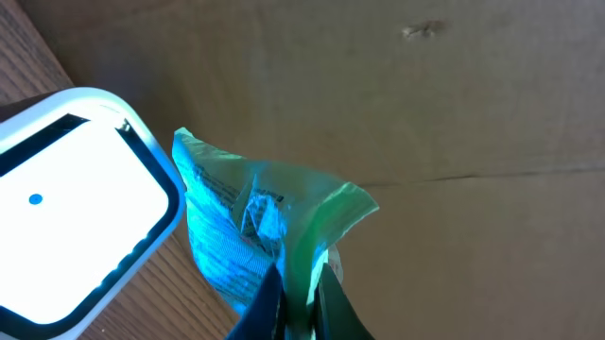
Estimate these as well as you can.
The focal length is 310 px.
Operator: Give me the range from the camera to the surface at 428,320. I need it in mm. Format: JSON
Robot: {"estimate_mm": 301}
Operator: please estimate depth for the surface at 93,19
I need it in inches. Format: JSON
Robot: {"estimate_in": 7.8}
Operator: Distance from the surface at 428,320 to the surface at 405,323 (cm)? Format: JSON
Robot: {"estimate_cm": 2.5}
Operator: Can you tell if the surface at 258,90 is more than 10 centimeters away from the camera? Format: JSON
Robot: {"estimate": true}
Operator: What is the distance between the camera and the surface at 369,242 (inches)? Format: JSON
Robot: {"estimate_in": 10.2}
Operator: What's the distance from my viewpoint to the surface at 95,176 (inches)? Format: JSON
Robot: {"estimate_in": 5.2}
